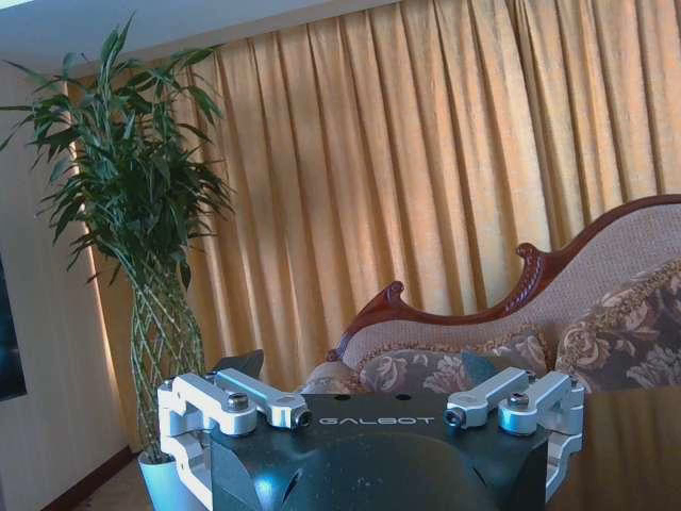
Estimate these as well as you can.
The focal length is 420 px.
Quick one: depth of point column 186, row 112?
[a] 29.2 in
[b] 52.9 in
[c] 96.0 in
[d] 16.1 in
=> [c]
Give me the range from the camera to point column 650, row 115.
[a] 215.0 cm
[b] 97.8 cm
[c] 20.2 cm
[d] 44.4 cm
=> [a]
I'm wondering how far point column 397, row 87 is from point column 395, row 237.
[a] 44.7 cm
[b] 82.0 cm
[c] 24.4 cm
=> [b]
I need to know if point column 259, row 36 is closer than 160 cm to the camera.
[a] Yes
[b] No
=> [b]
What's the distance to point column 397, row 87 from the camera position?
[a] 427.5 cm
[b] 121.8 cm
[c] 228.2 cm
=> [c]
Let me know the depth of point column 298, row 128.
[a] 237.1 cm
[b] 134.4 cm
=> [a]
